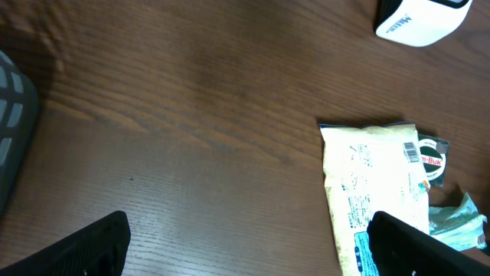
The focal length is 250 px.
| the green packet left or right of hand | right |
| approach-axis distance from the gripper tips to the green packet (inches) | 8.8 |
